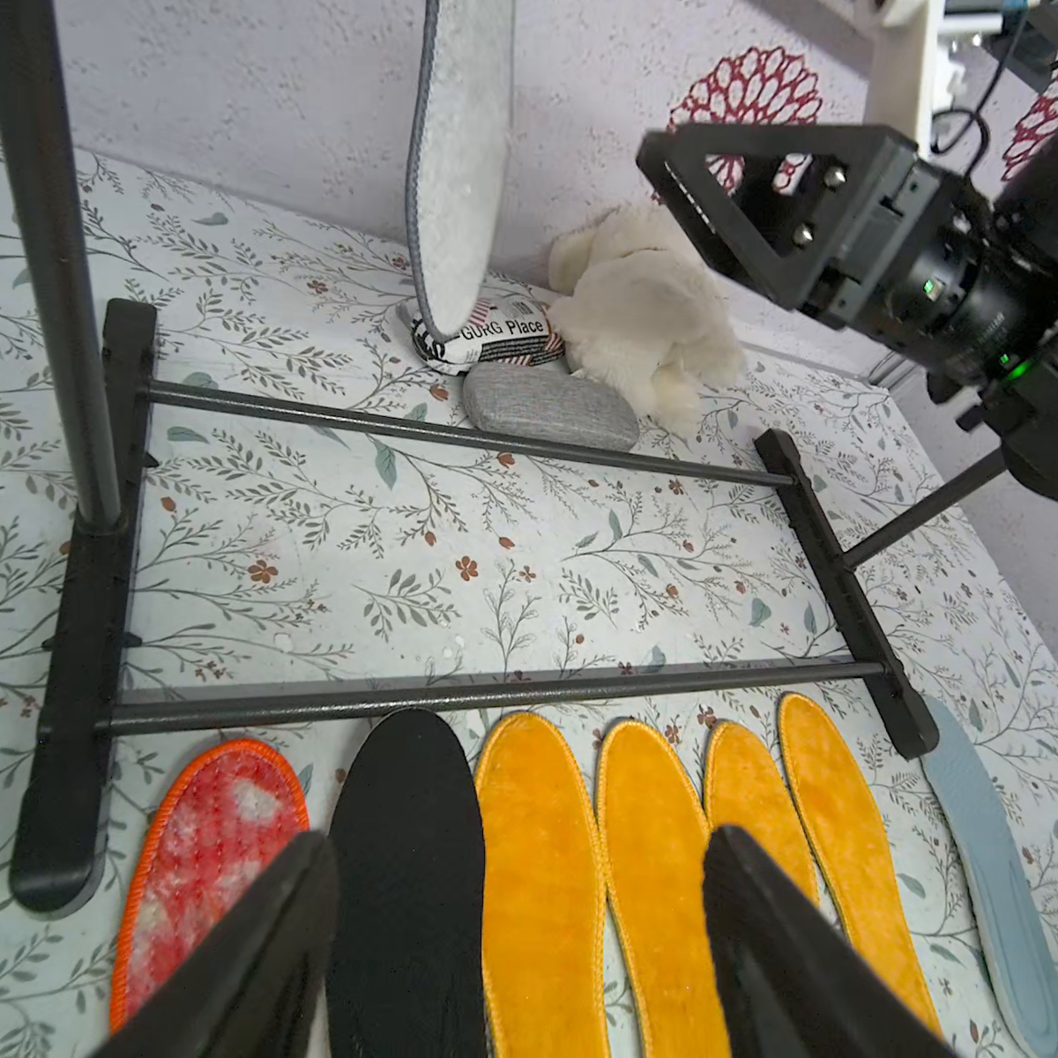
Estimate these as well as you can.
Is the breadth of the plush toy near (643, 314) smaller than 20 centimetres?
Yes
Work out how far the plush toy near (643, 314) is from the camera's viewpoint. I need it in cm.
The depth is 49.9 centimetres.
